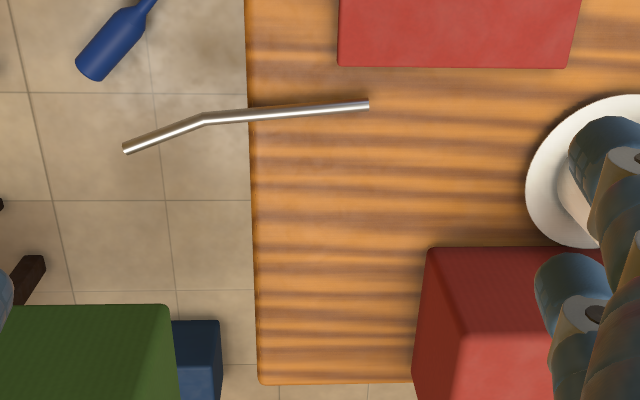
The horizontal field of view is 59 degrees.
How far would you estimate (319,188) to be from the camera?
2.510 feet

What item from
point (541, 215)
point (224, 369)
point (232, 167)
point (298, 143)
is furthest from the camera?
point (224, 369)

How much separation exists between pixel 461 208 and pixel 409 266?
117 millimetres

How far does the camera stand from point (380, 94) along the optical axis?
707mm

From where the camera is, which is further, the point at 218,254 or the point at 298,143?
the point at 218,254

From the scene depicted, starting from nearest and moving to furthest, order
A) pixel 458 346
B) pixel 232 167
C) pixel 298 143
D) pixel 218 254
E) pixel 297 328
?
pixel 458 346
pixel 298 143
pixel 297 328
pixel 232 167
pixel 218 254

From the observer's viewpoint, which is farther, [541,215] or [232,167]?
[232,167]

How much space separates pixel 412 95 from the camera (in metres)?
0.710

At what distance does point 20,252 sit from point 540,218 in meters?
1.510

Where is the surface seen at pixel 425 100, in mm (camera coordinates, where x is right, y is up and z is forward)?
(133, 126, 714)

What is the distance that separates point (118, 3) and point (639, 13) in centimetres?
114.7

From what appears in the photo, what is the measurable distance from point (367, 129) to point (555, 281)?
60.1cm

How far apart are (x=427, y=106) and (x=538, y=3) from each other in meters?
0.171

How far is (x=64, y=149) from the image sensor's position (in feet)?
5.064

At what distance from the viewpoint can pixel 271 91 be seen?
27.49 inches

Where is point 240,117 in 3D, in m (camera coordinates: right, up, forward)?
(-0.096, 0.100, 0.682)

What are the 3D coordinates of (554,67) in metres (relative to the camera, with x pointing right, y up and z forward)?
(0.284, 0.160, 0.683)

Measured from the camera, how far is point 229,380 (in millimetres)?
1977

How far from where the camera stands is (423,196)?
2.557 ft

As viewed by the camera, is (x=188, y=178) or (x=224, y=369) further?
(x=224, y=369)

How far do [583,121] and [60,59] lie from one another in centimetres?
124.7

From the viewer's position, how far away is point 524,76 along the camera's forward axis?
0.706 meters

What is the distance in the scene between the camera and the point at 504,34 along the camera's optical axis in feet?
2.166
